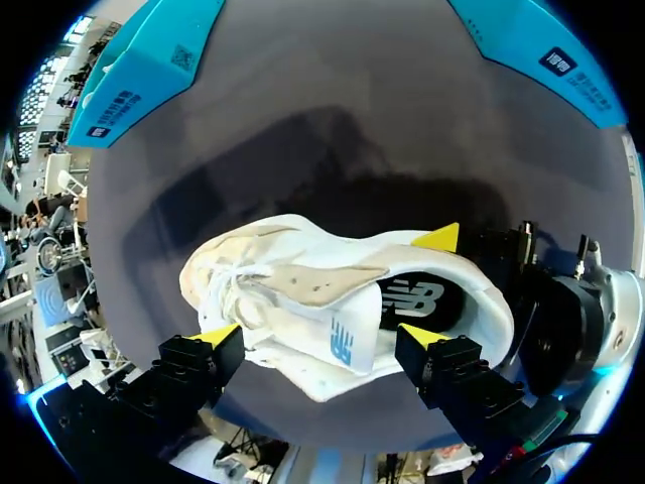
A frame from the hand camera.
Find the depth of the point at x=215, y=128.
211 mm
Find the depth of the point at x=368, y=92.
171 mm
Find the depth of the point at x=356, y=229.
197 mm
